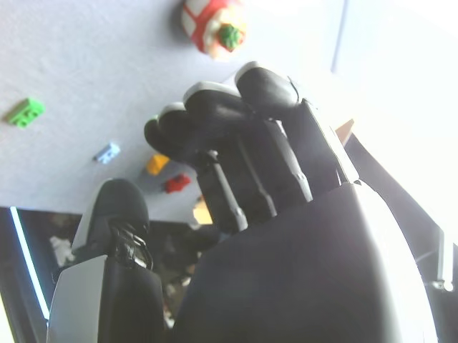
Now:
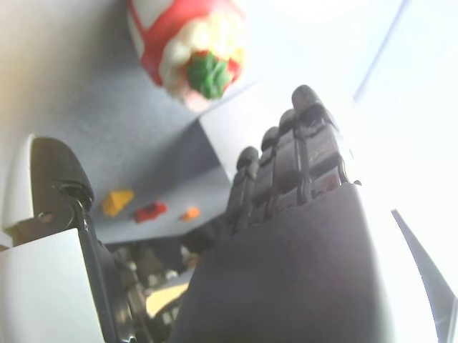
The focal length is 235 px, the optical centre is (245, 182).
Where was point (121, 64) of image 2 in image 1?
[175, 44]
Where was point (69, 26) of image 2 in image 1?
[154, 20]
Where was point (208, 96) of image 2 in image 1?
[231, 46]
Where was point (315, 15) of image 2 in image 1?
[286, 10]
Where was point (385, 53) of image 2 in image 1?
[343, 36]
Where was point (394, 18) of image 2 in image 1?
[342, 10]
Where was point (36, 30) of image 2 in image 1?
[139, 22]
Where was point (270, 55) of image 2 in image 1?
[260, 39]
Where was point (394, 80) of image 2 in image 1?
[354, 56]
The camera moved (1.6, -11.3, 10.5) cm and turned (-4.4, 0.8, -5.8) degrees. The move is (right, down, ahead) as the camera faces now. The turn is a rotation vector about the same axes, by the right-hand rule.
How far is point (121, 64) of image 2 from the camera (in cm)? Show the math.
Same point in image 1: (175, 44)
Lens distortion: small
With the camera's turn undone = (175, 44) rotated by (4.4, -0.8, 5.8) degrees = (184, 11)
Disparity in x = 184 − 121 = 63 px
Pixels from centre = 184 − 245 = -61 px
Depth = (focal length × move right − pixels from centre × move ahead) ÷ disparity = (235 × 1.6 − (-61) × 10.5) ÷ 63 = (376 − (-640.5)) ÷ 63 = 1016.5 ÷ 63 = 16.1 cm
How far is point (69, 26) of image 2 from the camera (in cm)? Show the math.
Same point in image 1: (154, 20)
Lens distortion: small
With the camera's turn undone = (154, 20) rotated by (4.4, -0.8, 5.8) degrees = (163, -18)
Disparity in x = 163 − 69 = 94 px
Pixels from centre = 163 − 245 = -82 px
Depth = (focal length × move right − pixels from centre × move ahead) ÷ disparity = (235 × 1.6 − (-82) × 10.5) ÷ 94 = (376 − (-861)) ÷ 94 = 1237 ÷ 94 = 13.2 cm
